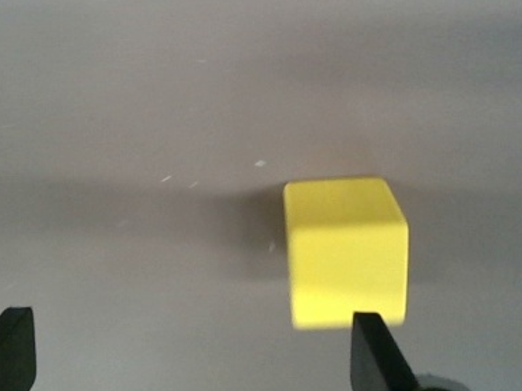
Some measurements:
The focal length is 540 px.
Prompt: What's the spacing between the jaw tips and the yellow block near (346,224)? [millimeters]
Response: 75

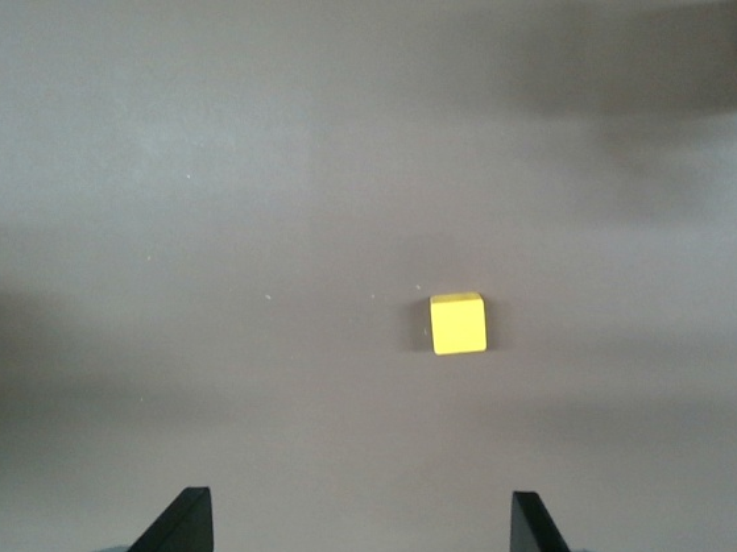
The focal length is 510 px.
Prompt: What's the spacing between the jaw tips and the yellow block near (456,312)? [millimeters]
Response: 306

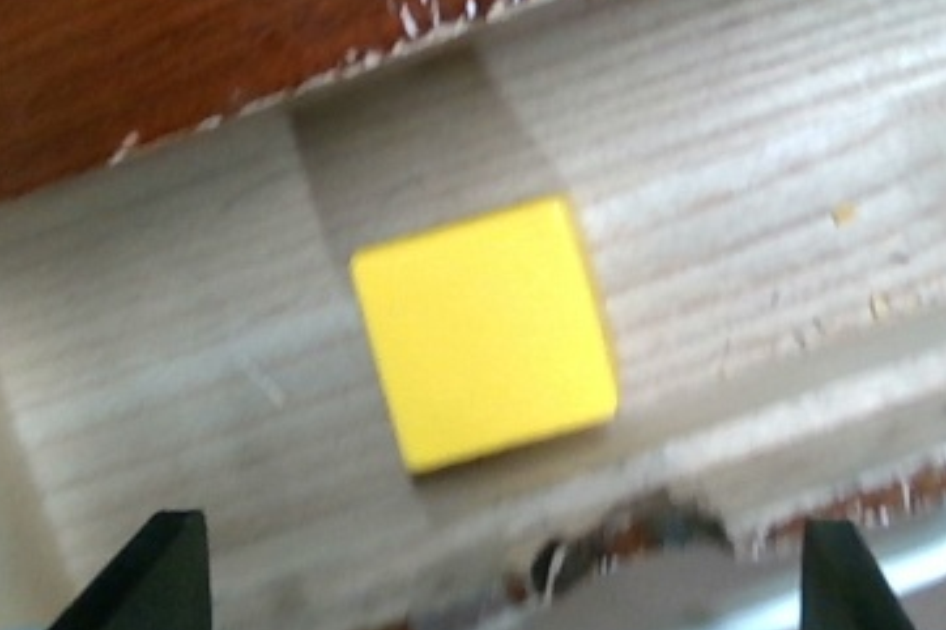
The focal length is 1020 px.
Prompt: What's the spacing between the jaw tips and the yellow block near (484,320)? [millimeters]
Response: 62

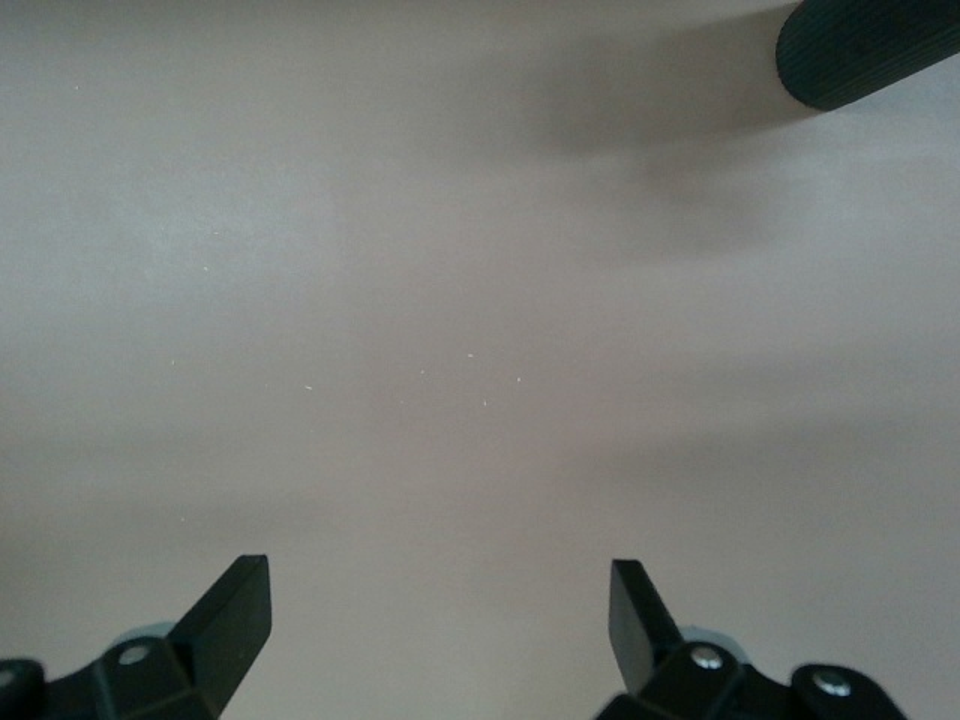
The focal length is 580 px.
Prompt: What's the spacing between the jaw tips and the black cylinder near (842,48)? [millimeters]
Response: 439

